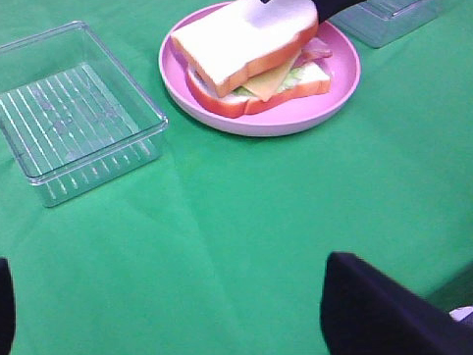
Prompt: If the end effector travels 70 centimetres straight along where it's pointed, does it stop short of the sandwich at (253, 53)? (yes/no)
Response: No

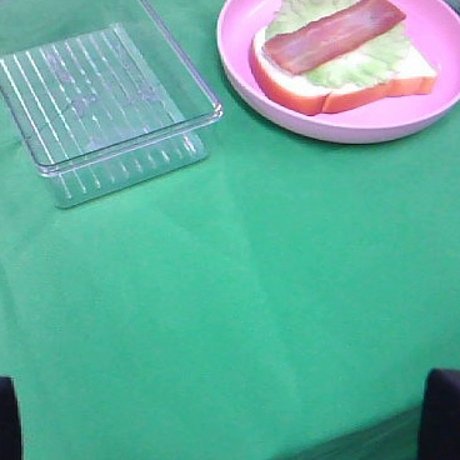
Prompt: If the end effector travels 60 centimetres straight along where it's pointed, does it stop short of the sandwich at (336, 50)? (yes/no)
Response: No

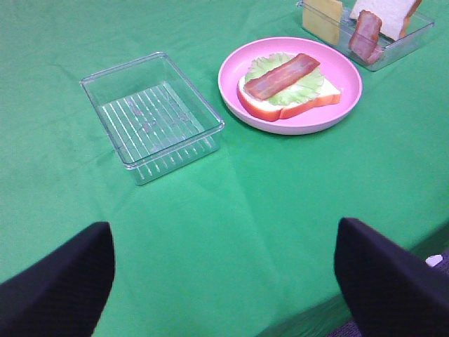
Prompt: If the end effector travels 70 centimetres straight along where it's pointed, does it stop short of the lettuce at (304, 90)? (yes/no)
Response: No

